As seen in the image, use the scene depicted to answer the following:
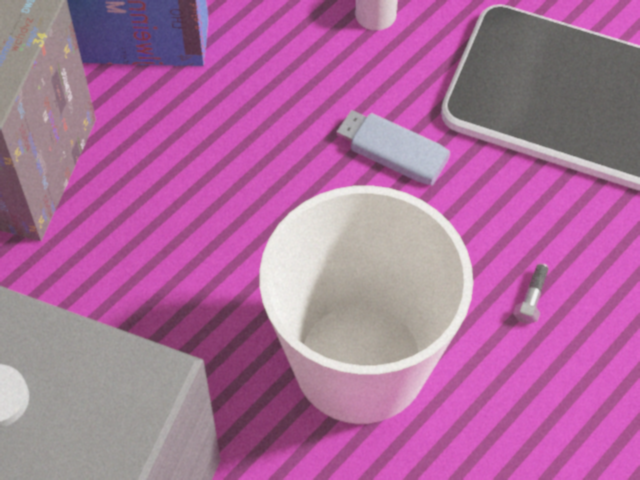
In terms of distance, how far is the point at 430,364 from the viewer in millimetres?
513

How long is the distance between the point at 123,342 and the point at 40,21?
158 millimetres

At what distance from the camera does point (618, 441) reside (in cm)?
56.0

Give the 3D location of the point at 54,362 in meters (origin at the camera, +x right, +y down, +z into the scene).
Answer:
(-0.091, 0.042, 0.465)

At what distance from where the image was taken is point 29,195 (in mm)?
576

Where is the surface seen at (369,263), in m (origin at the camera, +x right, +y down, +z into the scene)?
(0.021, 0.010, 0.563)

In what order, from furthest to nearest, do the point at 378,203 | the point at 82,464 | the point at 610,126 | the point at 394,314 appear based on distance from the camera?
the point at 610,126
the point at 394,314
the point at 378,203
the point at 82,464

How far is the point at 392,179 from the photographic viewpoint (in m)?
0.623

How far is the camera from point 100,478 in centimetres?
44.5

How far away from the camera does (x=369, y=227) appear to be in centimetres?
54.5

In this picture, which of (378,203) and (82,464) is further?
(378,203)

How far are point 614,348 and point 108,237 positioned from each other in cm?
22.7

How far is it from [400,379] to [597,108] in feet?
0.645

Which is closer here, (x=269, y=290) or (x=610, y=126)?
(x=269, y=290)

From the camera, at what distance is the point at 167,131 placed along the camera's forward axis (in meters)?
0.636

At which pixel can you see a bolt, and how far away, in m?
[532, 296], 0.584 m

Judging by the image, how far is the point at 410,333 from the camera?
0.580m

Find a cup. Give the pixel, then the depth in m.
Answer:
(364, 298), 0.582 m

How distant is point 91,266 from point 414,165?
0.498ft
